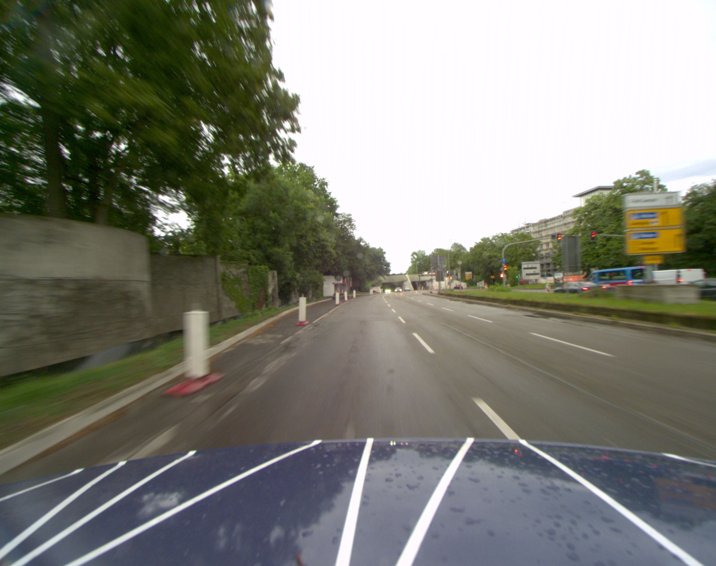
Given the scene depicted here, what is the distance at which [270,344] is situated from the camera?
9490mm

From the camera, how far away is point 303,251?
38809mm

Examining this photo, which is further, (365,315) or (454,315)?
(365,315)

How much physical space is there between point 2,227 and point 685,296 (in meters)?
20.3

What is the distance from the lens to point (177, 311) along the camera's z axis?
14.7 m

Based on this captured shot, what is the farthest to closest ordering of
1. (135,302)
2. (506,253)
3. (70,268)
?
1. (506,253)
2. (135,302)
3. (70,268)

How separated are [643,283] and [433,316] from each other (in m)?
17.9

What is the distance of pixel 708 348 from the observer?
273 inches

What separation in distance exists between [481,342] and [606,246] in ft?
193

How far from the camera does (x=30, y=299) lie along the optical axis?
7.20 m

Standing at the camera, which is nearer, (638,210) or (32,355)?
(32,355)

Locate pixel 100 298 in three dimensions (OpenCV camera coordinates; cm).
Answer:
(-690, 43, 830)

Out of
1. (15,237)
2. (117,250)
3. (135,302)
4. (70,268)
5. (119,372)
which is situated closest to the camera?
(119,372)

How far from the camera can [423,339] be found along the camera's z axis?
9469 millimetres

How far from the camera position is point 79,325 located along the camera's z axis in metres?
7.85

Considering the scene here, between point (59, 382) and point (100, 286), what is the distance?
273 centimetres

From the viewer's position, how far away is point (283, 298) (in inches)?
1366

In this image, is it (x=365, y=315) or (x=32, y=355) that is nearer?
(x=32, y=355)

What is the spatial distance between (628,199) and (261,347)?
1487 cm

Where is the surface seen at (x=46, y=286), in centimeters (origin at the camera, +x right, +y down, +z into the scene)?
(-738, 10, 740)

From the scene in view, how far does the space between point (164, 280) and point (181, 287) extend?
0.83 meters

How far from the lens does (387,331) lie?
11380 millimetres

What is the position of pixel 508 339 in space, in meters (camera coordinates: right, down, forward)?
(4.71, 1.76, 9.02)
